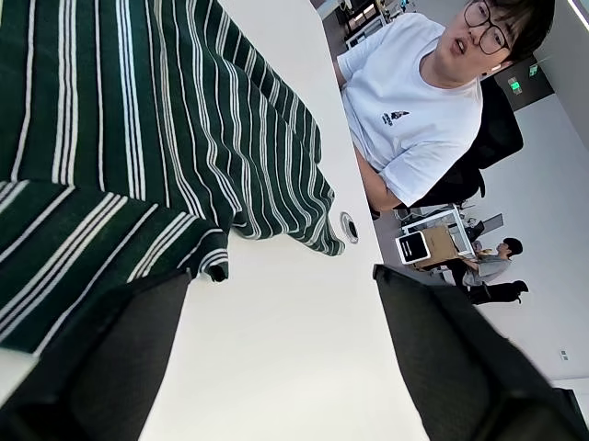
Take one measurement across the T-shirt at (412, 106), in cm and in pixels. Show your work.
Actual size ≈ 46.7 cm
Edges: (367, 38), (451, 165)
Size in the image = √((451 − 367)² + (165 − 38)²) = 152 px
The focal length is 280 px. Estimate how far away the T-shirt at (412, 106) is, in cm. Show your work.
Depth = focal length × actual size / size in the image = 280 × 46.7 / 152 = 86.0 cm
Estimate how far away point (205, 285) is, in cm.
18.9
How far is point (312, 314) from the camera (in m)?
0.281
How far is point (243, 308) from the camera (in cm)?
21.1
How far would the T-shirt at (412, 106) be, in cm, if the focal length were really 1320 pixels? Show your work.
Depth = focal length × actual size / size in the image = 1320 × 46.7 / 152 = 405.6 cm
